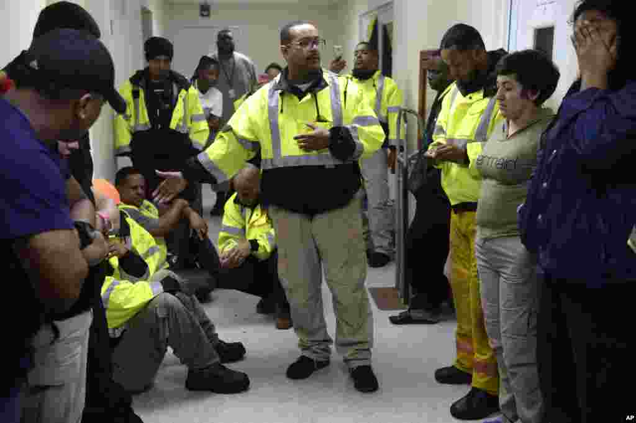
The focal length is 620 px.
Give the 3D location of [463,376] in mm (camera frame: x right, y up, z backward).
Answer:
(645, -731, -2764)

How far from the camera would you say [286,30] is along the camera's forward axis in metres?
2.70

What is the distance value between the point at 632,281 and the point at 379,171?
3416 millimetres

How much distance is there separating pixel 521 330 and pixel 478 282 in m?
0.34

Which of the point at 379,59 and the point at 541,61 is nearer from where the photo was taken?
the point at 541,61

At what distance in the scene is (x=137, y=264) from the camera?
2521mm

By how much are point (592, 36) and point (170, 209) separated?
2.72 metres

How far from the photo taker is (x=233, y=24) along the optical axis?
33.5 ft

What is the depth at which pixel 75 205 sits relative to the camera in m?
1.54

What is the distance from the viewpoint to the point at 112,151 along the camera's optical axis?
4438 millimetres

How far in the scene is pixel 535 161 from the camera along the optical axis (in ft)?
6.78

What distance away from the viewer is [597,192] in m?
1.42

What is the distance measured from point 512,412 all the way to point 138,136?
3094 millimetres

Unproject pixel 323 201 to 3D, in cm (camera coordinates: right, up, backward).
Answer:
(3, 4, -265)

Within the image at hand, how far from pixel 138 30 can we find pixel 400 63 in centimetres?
281

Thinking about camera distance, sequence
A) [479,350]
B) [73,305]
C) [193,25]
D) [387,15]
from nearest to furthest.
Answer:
[73,305] → [479,350] → [387,15] → [193,25]

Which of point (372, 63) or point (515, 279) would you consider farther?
point (372, 63)

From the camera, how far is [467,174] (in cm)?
249

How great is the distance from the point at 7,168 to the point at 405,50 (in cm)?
417

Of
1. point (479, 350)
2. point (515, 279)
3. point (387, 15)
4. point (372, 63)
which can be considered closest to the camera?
point (515, 279)

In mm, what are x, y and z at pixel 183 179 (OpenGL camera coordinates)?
(-572, 137, -2656)

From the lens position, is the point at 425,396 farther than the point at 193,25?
No

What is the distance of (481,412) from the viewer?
244 centimetres
